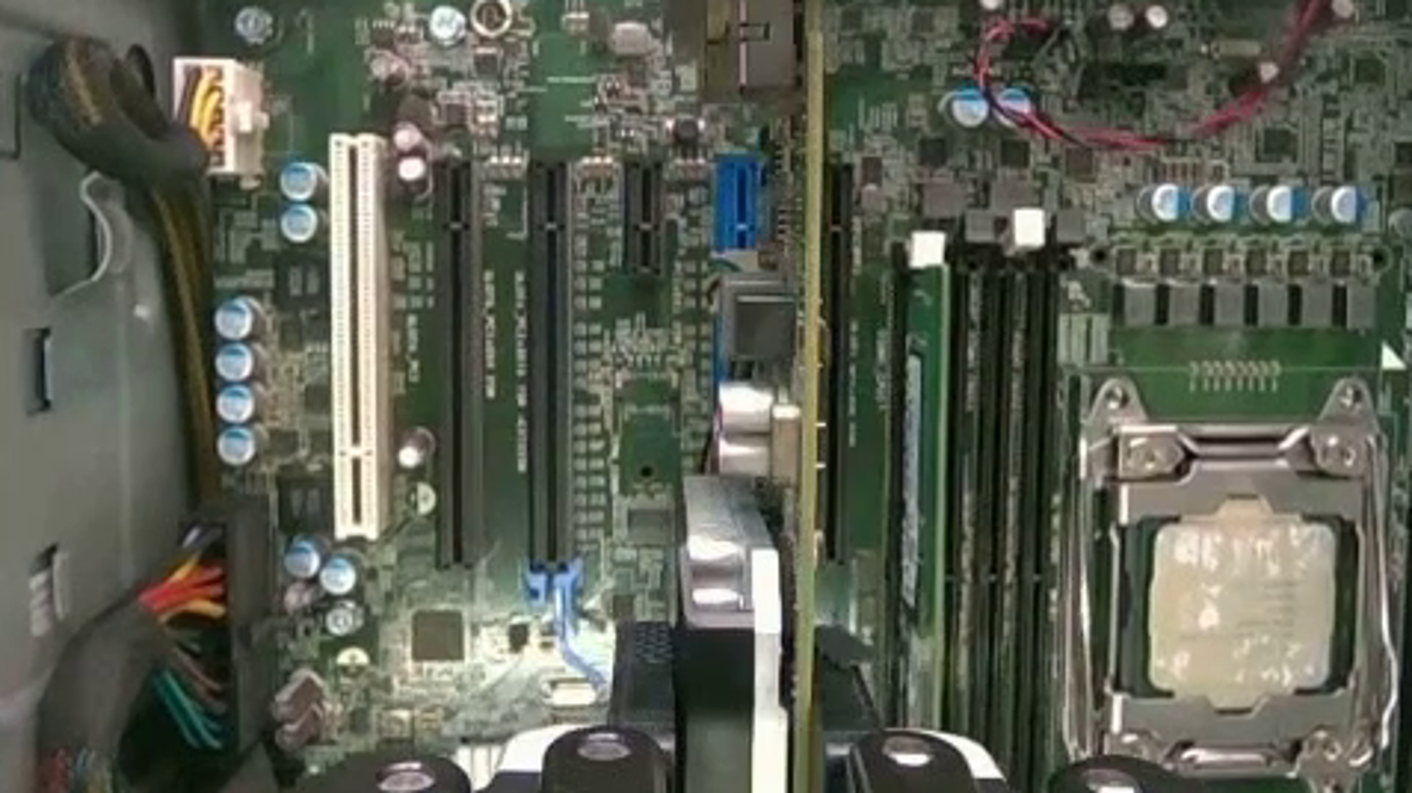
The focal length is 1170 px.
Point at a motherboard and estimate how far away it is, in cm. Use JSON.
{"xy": [1167, 392], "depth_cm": 26.6}
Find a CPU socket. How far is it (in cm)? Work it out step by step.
Location: (1226, 634)
Edge pixels: (1228, 424), (1228, 776)
Span in the image = 776 - 424 = 352 px
True span ~ 8.3 cm
Distance from the camera = focal length * true span / span in the image = 1170 * 8.3 / 352 = 27.6 cm
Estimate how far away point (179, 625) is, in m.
0.227
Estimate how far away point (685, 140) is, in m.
0.258
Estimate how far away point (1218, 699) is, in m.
0.267
